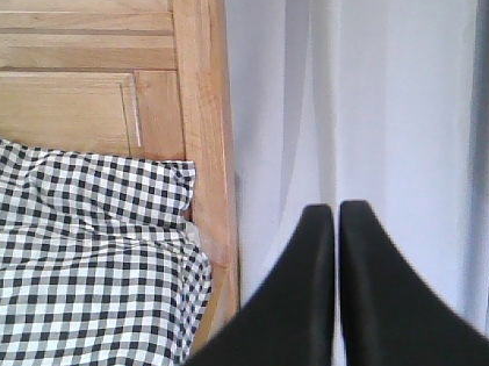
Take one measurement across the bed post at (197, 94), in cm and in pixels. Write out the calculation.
True size ≈ 7.1 cm
Opposite edges: (180, 96), (229, 92)
Size in pixels = √((229 - 180)² + (96 - 92)²) = 49 px
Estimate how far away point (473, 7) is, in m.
0.900
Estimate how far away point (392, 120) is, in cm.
95.9
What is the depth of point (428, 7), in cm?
90.2
